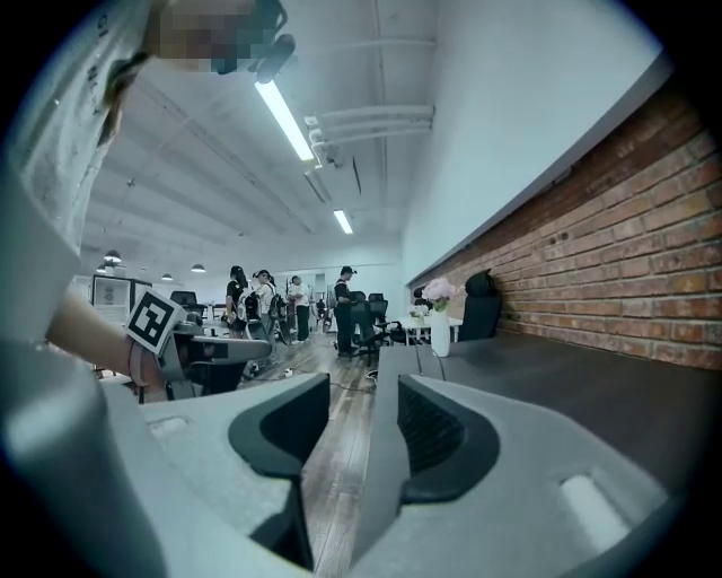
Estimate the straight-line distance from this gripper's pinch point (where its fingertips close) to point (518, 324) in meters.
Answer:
1.156

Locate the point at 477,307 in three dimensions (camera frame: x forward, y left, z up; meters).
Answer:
(1.080, -0.827, -0.136)

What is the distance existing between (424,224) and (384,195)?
1.506m

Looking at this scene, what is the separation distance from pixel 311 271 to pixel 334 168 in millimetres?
3261

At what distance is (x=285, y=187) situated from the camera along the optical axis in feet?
10.064

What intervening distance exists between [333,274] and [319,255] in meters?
0.741

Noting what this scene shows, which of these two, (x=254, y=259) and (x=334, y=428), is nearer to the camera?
(x=334, y=428)

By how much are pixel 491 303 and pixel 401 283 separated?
4.033 metres

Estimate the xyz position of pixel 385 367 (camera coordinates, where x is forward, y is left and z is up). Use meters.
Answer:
(0.565, -0.082, -0.277)

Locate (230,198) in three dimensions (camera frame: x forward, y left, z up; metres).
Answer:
(3.049, 2.984, 2.061)

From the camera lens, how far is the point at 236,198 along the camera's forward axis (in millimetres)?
3090

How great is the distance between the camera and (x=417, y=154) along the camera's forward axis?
2.058m

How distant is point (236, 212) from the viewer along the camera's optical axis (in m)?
3.632

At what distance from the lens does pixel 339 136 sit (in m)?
1.644

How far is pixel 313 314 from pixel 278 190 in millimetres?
3317

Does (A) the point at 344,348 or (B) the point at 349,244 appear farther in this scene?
(B) the point at 349,244

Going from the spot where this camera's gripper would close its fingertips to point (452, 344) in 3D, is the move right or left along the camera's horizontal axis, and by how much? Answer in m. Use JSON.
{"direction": "right", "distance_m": 0.453}

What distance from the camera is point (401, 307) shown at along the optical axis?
4877mm

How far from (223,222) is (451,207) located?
5.382 m

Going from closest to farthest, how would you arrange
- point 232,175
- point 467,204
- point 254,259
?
point 467,204 < point 232,175 < point 254,259

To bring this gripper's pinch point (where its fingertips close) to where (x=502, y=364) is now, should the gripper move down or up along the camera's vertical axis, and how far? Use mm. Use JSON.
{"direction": "down", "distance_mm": 198}

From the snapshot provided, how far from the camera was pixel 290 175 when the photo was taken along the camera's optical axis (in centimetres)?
271.4

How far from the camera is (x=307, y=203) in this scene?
3682 millimetres

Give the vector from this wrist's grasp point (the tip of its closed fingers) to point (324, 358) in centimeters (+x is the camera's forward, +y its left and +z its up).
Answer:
(291.2, 69.5, -125.1)

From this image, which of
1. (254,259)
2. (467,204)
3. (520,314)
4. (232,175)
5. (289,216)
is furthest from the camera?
(254,259)

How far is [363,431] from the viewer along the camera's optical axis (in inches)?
44.18

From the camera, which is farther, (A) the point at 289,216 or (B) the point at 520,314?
(A) the point at 289,216
